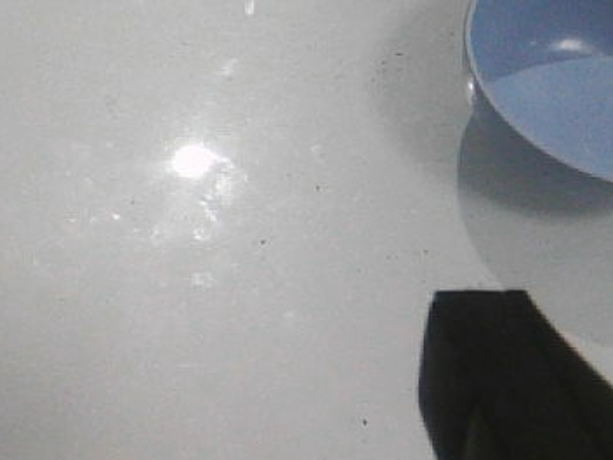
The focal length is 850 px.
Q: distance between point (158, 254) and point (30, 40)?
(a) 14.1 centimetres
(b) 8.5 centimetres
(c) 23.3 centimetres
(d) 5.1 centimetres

a

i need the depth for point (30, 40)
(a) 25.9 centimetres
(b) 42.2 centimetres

b

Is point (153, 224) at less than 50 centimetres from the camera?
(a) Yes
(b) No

a

